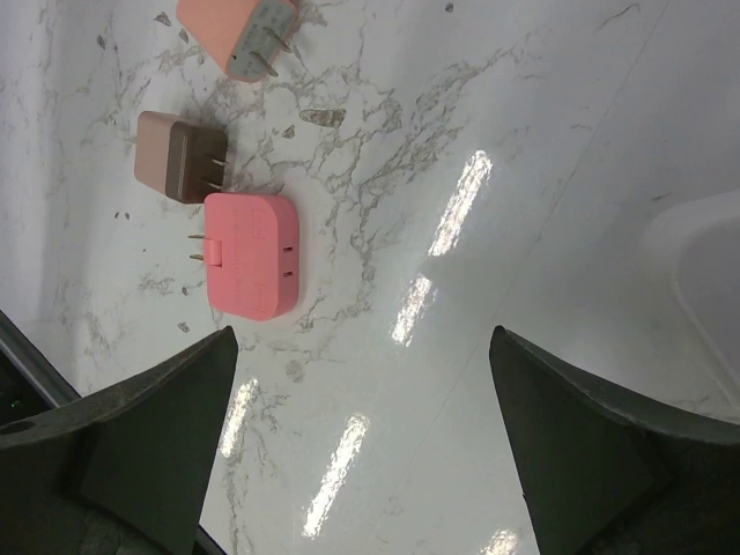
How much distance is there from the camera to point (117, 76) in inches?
11.22

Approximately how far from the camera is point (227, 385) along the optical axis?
0.139 m

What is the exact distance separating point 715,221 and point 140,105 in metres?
0.300

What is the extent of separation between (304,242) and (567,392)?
163mm

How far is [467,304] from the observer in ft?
0.634

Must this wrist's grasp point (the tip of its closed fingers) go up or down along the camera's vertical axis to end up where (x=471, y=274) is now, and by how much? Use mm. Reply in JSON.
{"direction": "up", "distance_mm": 22}

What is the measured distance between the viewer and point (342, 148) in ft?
0.692

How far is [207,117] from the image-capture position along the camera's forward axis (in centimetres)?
25.2

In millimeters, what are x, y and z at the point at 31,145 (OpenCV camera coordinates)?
(-265, -105, 353)

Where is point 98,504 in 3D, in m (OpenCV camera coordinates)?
(-0.044, 0.037, 0.074)

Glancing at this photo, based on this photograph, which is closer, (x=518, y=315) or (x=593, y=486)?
(x=593, y=486)

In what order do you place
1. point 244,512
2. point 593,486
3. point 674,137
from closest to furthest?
point 593,486 → point 674,137 → point 244,512

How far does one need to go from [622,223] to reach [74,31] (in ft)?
1.150

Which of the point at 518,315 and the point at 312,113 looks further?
the point at 312,113

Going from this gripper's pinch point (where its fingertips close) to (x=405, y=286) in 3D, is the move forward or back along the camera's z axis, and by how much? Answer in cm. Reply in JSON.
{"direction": "forward", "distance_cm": 5.8}

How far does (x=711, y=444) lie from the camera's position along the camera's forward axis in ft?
0.181

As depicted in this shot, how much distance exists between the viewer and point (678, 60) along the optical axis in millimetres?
143

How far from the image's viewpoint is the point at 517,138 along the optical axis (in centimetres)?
17.1

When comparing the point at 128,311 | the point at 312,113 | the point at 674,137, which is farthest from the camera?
the point at 128,311

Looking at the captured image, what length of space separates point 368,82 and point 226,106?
3.51 inches

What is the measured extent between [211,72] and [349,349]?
16.7 centimetres

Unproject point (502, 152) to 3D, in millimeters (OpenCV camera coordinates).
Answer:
(52, -49, 175)

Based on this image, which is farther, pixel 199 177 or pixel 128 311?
pixel 128 311

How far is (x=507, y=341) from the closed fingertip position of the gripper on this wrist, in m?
0.046

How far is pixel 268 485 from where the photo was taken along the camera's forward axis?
0.280 meters

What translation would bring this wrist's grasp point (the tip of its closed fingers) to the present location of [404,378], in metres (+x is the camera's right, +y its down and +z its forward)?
(0.019, 0.027, 0.067)

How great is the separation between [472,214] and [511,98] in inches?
1.81
